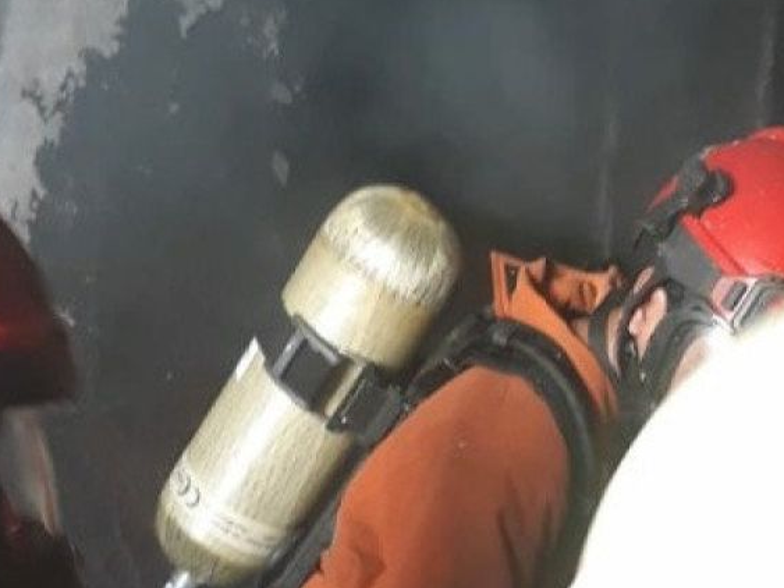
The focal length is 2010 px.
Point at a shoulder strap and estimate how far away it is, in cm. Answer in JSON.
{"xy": [539, 375], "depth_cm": 197.8}
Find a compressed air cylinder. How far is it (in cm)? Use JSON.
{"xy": [293, 417], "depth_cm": 214.8}
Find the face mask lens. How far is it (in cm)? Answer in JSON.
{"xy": [25, 468], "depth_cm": 161.2}
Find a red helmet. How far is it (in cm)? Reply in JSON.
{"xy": [744, 241], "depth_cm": 207.6}
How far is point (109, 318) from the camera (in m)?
2.255
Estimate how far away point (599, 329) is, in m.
2.054
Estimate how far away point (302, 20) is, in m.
2.293
